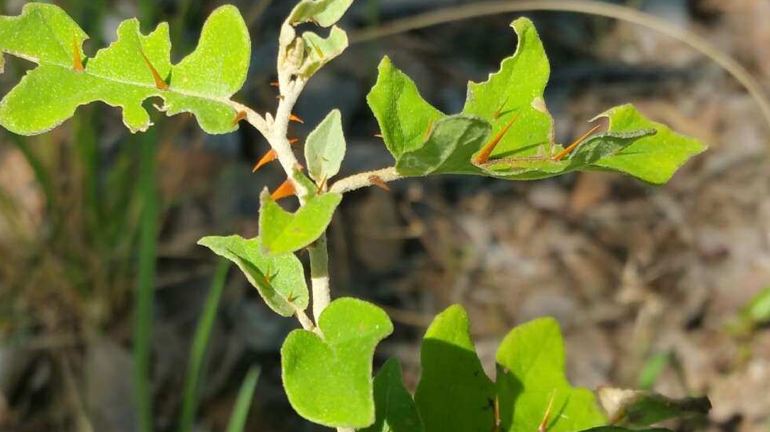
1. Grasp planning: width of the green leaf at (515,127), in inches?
1.1
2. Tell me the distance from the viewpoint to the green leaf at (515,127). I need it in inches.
10.2
